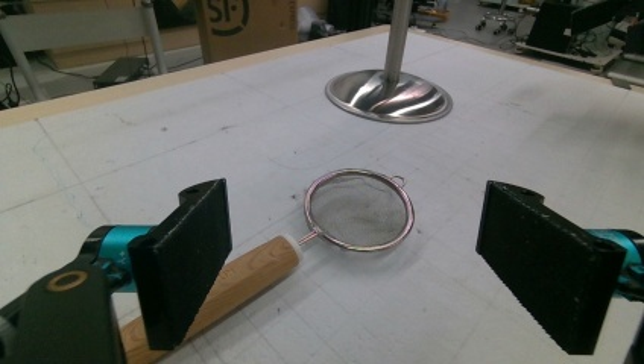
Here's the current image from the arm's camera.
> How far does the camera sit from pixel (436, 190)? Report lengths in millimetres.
Around 253 millimetres
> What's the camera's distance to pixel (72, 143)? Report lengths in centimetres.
Around 28.0 centimetres
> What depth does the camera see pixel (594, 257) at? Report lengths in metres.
Around 0.062 metres
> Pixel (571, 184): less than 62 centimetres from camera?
Yes
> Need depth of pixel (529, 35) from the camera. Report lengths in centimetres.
Around 264.4 centimetres
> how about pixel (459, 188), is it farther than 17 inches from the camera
No
